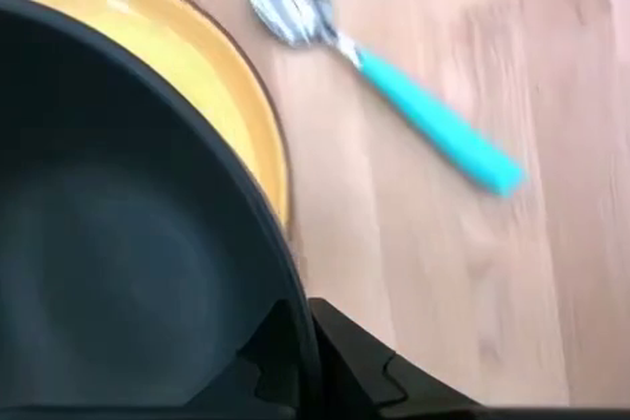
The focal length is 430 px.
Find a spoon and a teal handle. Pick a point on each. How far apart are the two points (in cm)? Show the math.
Spoon: pixel (297, 19), depth ≈ 24.6 cm
Teal handle: pixel (478, 158), depth ≈ 24.2 cm
Gap in the image plane ≈ 12.9 cm
Depth gap = 24.6 - 24.2 = 0.4 cm
Straight-line distance = √(gap in the image plane² + depth gap²) = √(12.9² + 0.4²) = 12.9 cm
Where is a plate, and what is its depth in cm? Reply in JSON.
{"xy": [159, 28], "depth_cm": 25.4}
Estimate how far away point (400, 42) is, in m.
0.250
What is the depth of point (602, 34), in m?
0.238
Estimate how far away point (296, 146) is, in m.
0.260
